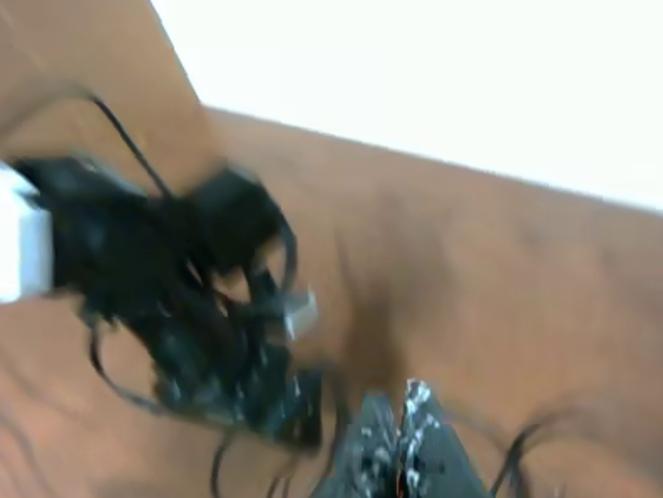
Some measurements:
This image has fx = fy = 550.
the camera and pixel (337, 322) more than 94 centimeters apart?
no
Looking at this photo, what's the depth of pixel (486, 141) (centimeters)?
71.2 centimeters
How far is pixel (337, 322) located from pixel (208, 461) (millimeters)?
194 millimeters
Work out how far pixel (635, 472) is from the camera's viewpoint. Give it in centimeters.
42.7 centimeters
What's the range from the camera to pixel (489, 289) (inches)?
23.5 inches
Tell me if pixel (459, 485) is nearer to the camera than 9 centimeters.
yes
